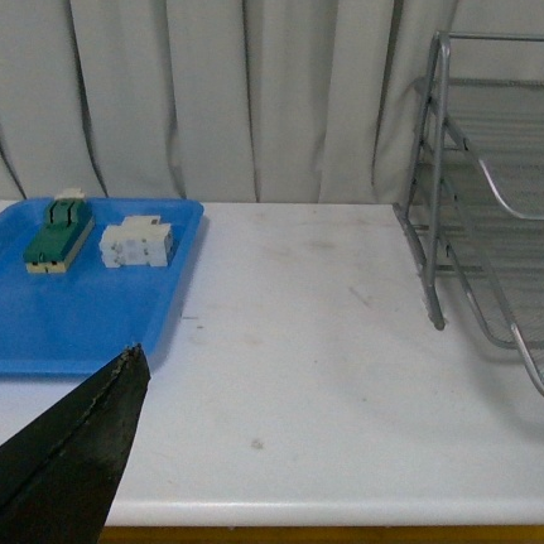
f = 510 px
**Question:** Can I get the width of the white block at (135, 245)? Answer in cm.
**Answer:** 8.2 cm

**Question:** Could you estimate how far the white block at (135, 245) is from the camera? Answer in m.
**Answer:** 0.585 m

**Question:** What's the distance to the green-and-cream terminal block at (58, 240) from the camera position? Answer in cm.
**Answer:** 59.3 cm

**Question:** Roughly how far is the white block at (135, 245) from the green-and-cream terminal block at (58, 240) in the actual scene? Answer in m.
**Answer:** 0.095 m

